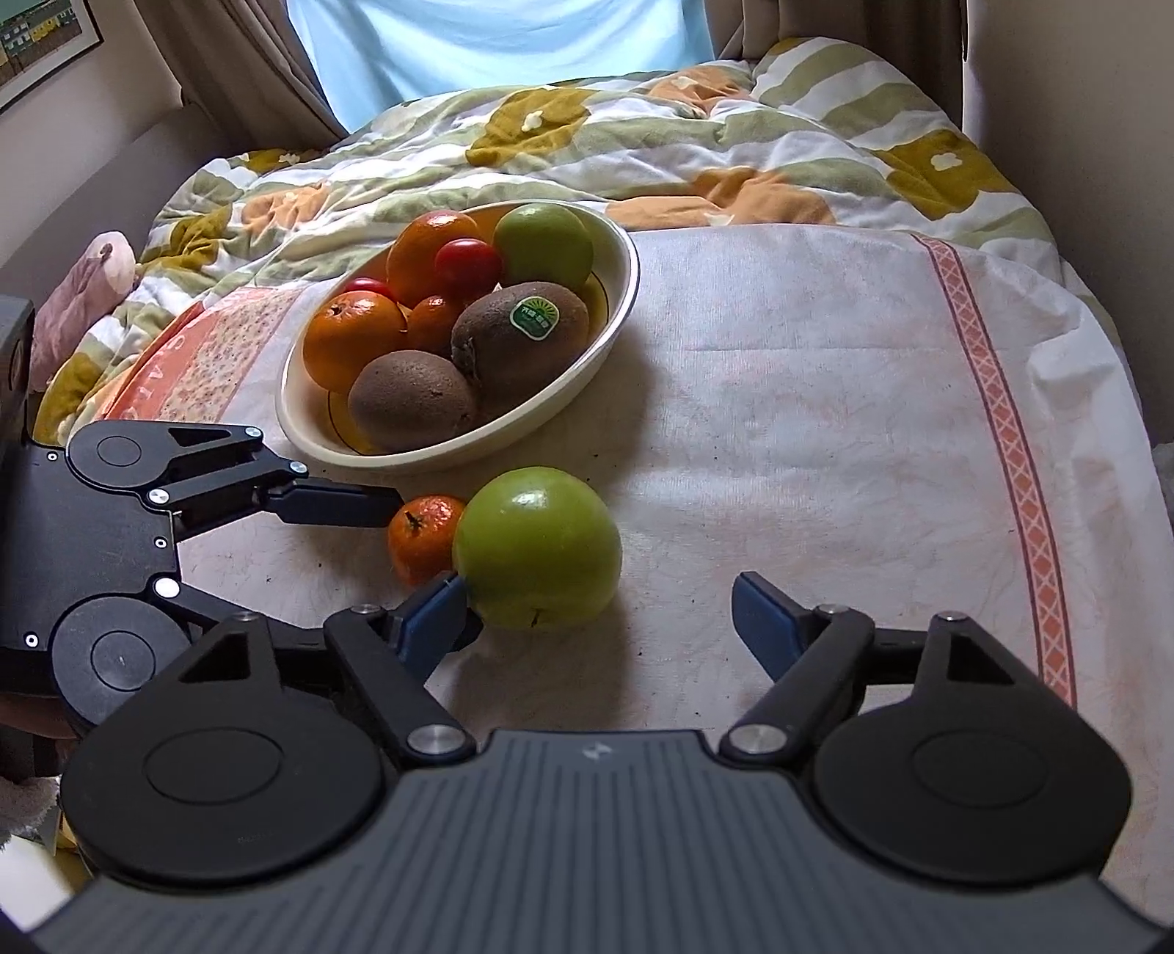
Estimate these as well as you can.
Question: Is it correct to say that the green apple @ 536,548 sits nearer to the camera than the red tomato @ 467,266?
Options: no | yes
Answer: yes

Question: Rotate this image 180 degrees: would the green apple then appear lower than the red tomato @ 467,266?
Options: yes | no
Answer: no

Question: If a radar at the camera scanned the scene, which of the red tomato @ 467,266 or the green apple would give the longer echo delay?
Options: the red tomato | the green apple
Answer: the red tomato

